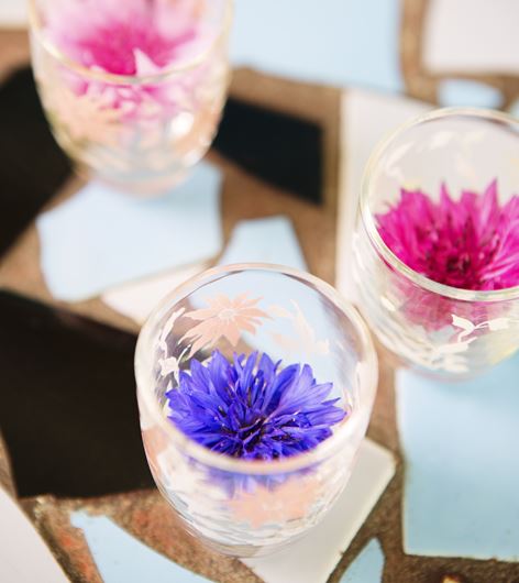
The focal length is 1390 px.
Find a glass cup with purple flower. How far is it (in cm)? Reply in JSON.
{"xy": [254, 403], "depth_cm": 33.3}
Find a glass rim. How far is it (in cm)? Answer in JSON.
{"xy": [223, 459], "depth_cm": 29.6}
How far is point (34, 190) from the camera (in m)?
0.40
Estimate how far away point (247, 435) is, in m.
0.33
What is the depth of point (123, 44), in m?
0.38
